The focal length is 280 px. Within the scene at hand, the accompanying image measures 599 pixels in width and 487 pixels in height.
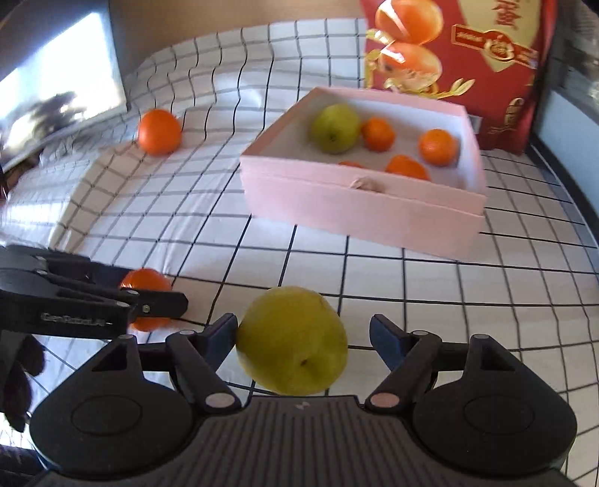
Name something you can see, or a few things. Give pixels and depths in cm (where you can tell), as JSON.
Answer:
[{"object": "yellow-green pear", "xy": [292, 341], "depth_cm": 11.0}, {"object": "dark screen", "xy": [56, 90]}]

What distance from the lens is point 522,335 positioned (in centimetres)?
15.7

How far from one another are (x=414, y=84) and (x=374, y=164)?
0.130 metres

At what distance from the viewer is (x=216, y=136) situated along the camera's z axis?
403 mm

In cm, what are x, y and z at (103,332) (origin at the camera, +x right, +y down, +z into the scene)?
(-10.5, 4.1, 11.5)

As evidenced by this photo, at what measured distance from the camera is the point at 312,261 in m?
0.226

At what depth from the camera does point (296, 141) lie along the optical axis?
0.295 m

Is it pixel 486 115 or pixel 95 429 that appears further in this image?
pixel 486 115

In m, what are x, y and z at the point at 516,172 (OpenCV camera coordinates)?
(0.289, -0.111, 0.285)

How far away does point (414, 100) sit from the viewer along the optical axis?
0.946 feet

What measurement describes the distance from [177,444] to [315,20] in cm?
48.9

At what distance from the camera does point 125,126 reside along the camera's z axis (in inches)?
17.95

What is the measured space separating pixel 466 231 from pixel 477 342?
0.132 meters

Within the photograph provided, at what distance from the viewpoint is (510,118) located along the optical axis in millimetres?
263

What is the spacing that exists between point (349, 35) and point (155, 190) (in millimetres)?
368

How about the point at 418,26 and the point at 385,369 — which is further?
the point at 418,26

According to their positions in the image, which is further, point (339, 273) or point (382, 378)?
point (339, 273)

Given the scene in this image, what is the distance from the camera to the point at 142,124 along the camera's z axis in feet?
1.141
